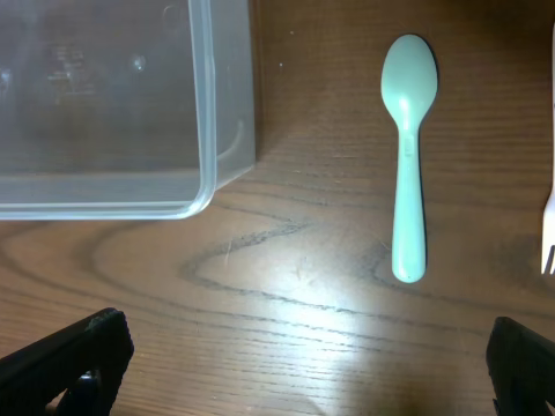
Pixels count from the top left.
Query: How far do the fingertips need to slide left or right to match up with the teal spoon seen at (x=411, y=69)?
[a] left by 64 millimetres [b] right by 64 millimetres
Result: b
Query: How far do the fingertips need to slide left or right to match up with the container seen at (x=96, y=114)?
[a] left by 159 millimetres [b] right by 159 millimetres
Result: a
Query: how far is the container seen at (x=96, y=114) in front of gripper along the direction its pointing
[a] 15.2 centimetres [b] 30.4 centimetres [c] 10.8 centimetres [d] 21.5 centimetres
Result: d
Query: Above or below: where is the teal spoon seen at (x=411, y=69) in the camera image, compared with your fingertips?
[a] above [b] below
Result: a
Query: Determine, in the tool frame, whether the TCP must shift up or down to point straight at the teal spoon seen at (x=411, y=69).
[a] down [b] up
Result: b
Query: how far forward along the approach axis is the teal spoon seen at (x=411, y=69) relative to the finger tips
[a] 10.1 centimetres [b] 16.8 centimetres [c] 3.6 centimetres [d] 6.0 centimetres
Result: b
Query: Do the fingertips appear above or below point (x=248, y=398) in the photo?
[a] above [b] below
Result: a
